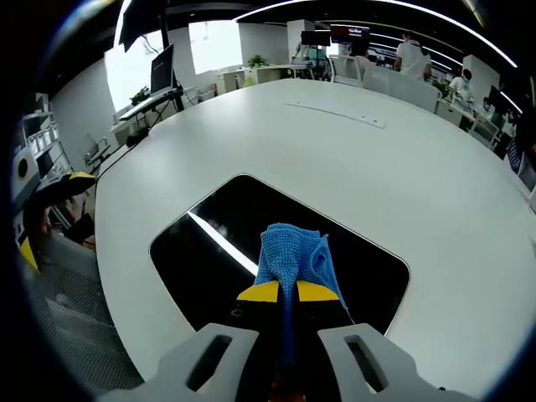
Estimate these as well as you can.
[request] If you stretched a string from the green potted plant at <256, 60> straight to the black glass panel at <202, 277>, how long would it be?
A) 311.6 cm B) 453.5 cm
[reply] B)
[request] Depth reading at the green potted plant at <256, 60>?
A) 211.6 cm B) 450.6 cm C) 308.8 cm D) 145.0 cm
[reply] C)
